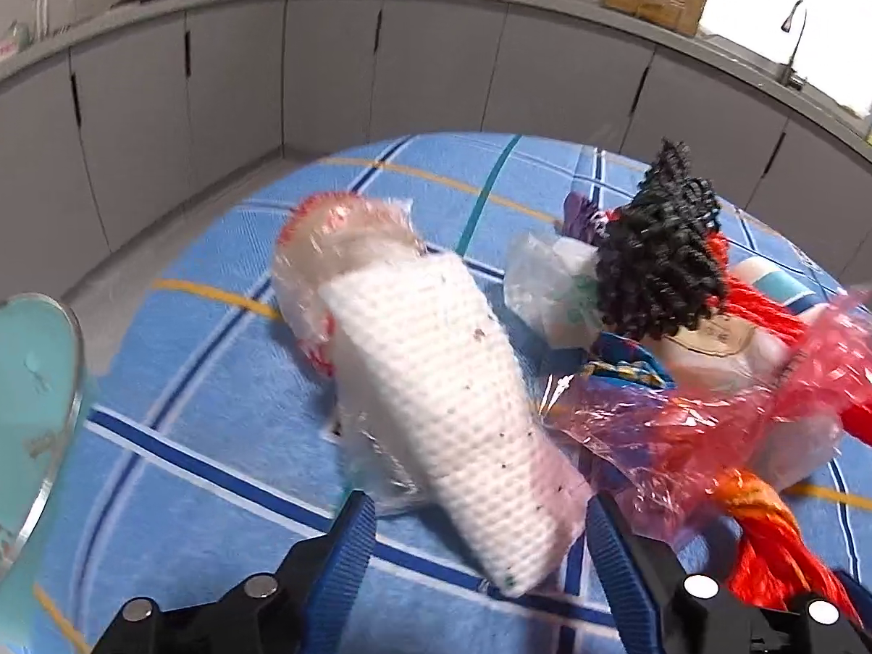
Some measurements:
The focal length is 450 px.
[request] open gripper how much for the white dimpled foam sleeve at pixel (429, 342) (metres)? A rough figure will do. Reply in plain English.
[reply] To fit around the white dimpled foam sleeve at pixel (429, 342), the fingers should spread 0.04 meters.
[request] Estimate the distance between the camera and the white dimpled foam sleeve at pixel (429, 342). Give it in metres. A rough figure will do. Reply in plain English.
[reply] Looking through the camera, the white dimpled foam sleeve at pixel (429, 342) is about 0.11 meters away.
